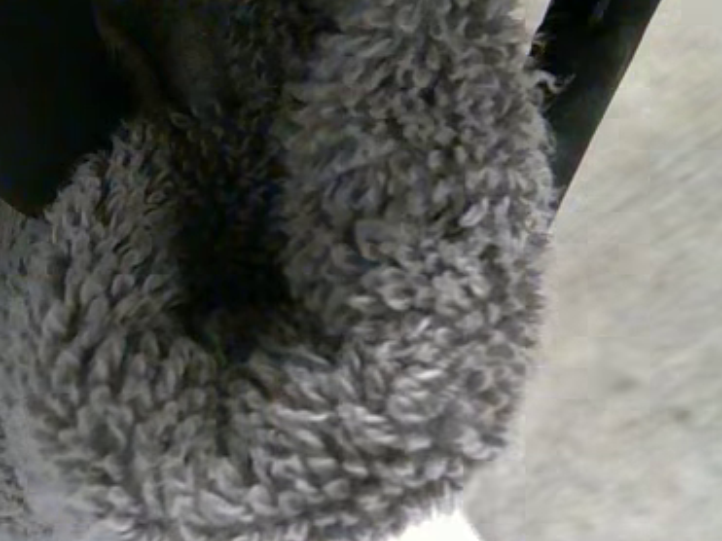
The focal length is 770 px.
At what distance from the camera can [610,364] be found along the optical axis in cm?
58.0

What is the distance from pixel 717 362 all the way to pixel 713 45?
0.236m

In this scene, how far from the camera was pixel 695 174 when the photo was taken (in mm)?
584

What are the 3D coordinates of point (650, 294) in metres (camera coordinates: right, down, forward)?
(0.207, 0.017, 0.580)

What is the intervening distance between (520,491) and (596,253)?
185 millimetres

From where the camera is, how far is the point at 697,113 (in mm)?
592

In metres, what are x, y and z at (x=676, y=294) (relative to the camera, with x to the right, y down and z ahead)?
(0.222, 0.016, 0.574)

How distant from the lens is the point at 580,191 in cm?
61.2

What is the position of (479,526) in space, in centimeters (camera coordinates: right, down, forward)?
(8.6, 18.9, 59.0)

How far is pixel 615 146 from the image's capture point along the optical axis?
23.94 inches

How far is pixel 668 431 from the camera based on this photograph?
55.8 centimetres

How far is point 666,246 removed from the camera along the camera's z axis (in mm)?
583

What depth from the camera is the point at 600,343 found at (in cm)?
58.5

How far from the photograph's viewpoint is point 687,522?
0.544 meters
